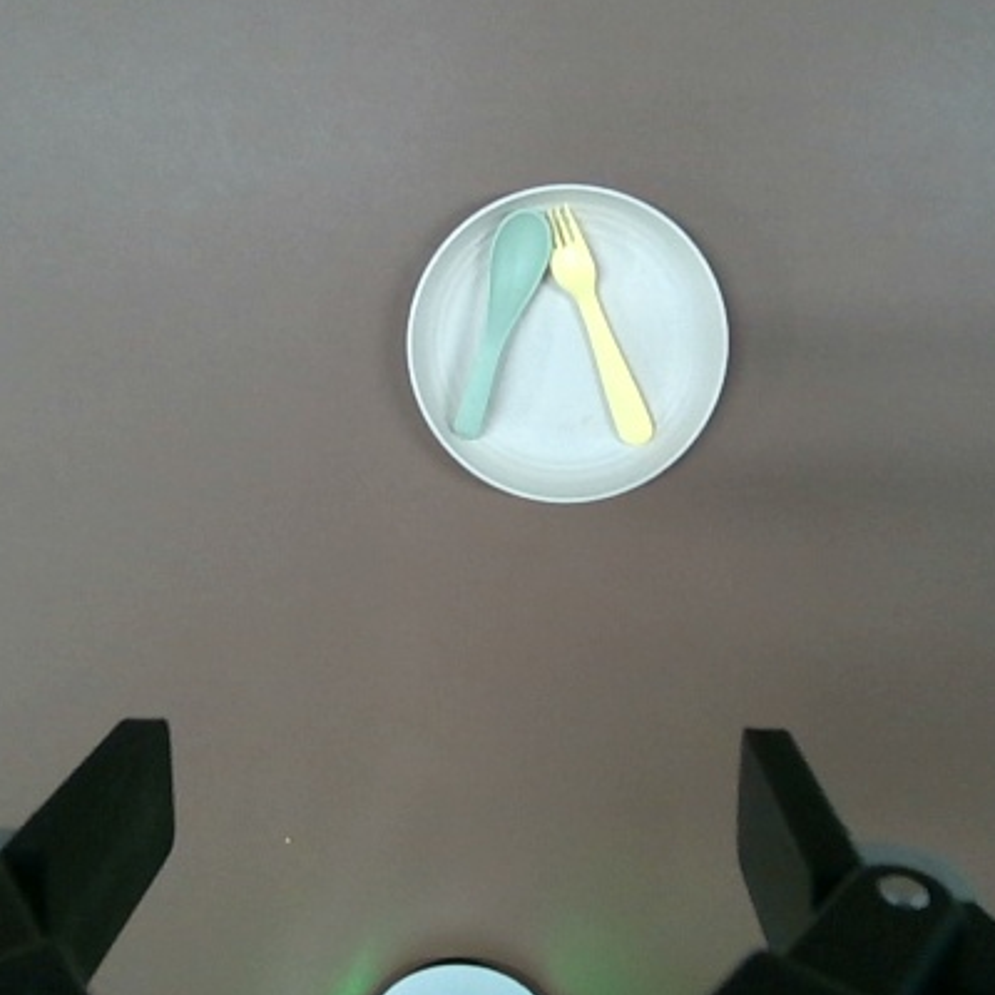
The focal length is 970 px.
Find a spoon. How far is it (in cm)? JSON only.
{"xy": [523, 245], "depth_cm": 59.5}
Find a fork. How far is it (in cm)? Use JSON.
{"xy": [573, 269], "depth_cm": 60.0}
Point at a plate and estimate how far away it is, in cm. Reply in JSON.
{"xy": [546, 446], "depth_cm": 63.2}
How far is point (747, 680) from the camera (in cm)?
67.3
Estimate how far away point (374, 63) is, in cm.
59.1
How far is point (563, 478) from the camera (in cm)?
62.9
